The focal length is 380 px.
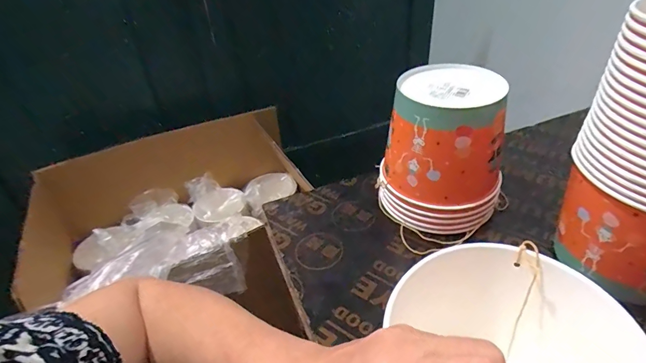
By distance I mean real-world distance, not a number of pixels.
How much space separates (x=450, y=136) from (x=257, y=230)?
43.5 centimetres

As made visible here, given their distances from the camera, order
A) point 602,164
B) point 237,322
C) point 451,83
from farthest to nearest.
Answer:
point 451,83
point 602,164
point 237,322

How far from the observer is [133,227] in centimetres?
111.4

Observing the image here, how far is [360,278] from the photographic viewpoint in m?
0.468

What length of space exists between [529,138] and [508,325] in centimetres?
47.7

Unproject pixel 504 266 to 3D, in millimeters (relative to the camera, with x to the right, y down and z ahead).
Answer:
(151, 71, 311)

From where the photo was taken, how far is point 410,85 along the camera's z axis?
0.493 meters

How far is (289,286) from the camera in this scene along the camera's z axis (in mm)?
468

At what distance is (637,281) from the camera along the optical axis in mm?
386

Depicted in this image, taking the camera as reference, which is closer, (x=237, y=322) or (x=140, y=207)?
(x=237, y=322)

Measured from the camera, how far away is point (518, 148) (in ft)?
2.183

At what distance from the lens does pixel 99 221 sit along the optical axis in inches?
46.24

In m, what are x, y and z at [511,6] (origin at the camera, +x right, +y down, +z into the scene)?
(0.560, -0.520, 1.116)

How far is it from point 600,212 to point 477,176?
0.431ft

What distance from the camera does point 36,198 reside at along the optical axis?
1039 mm

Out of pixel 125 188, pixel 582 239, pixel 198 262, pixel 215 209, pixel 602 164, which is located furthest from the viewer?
pixel 215 209

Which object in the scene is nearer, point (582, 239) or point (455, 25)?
point (582, 239)

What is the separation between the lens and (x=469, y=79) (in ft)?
1.598

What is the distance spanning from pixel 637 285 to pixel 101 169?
1153 mm

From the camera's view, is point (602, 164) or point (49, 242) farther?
point (49, 242)

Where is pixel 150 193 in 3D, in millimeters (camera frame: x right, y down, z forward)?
(-530, 36, 1154)

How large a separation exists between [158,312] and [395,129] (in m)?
0.340

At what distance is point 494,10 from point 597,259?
0.993m
